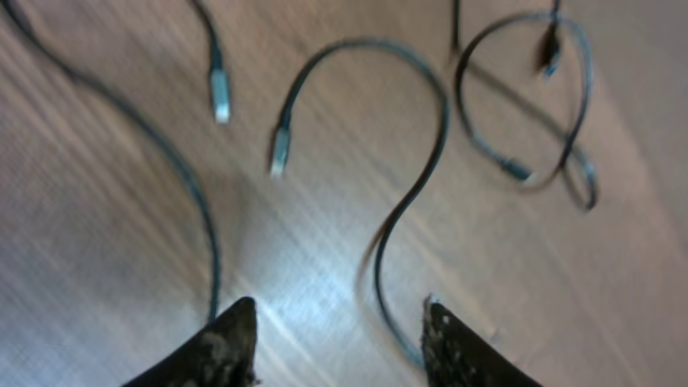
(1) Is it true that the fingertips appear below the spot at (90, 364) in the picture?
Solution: No
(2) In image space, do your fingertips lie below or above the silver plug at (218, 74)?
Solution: Below
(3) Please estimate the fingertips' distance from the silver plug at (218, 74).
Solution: Around 17.7 centimetres
